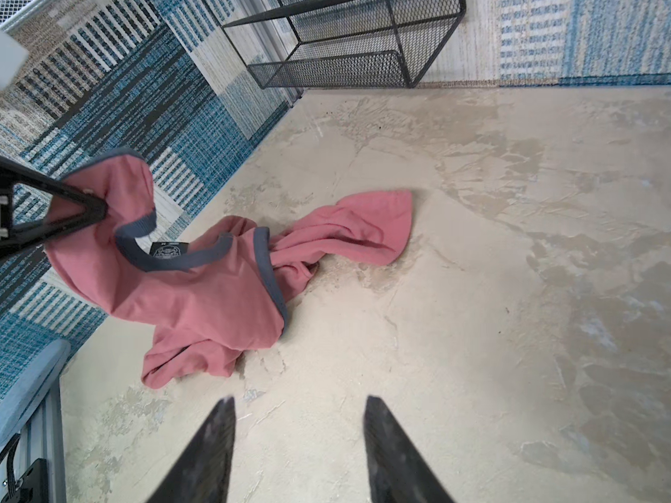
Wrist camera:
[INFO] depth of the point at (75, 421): 16.0 inches.
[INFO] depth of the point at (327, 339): 12.6 inches.
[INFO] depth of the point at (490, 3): 14.9 inches.
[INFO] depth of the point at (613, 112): 13.0 inches.
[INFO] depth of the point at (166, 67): 20.6 inches.
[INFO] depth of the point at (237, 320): 11.2 inches.
